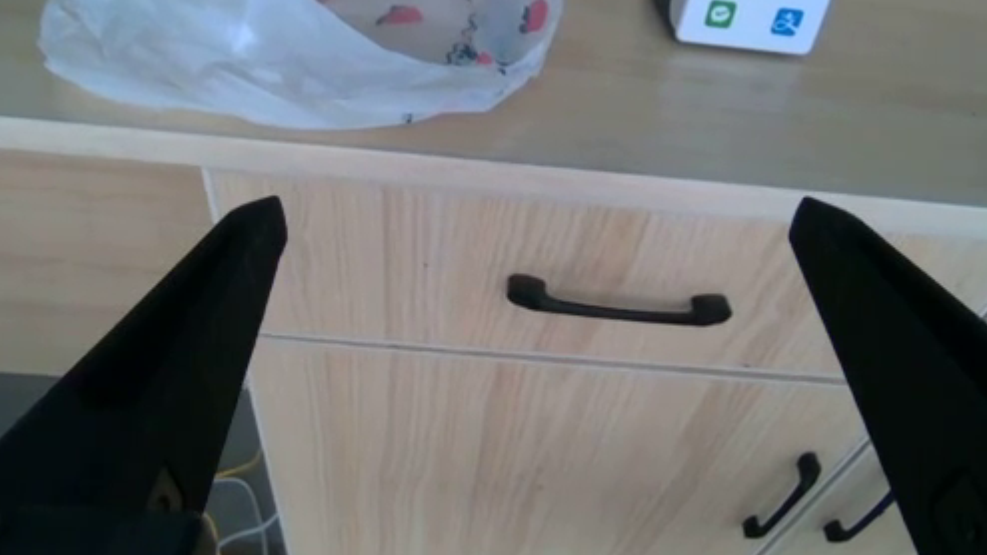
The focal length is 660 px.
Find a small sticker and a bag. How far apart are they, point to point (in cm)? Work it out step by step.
Small sticker: at (720, 18), depth ~ 43.0 cm
Bag: at (382, 54), depth ~ 27.3 cm
Difference across the image ~ 20.7 cm
Depth difference = 43.0 - 27.3 = 15.7 cm
Distance = sqrt(difference across the image**2 + depth difference**2) = sqrt(20.7**2 + 15.7**2) = 26.0 cm
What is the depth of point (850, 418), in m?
0.47
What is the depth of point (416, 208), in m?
0.34
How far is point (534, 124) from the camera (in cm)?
34.6
